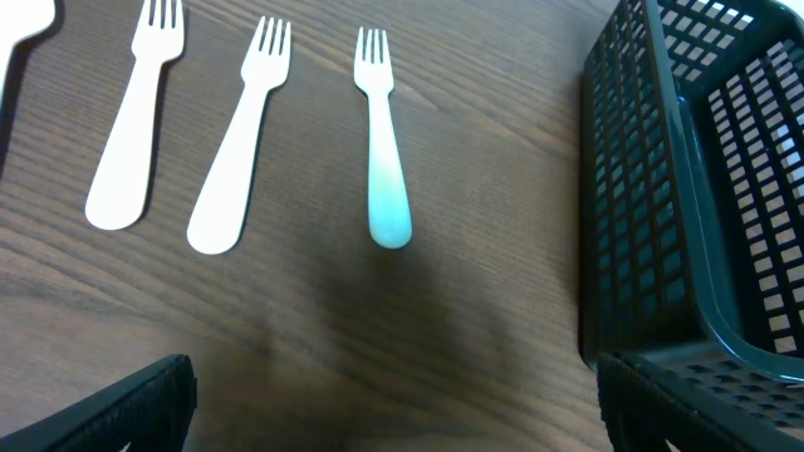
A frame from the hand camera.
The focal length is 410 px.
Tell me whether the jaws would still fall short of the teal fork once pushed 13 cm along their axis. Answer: Yes.
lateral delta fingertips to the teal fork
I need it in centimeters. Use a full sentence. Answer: The horizontal offset in the image from the tool tip to the teal fork is 1.4 cm left.
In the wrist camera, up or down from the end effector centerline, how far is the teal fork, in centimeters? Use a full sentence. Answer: In the gripper's frame, the teal fork sits relative to its pointing line, up or down, at 1.2 cm up.
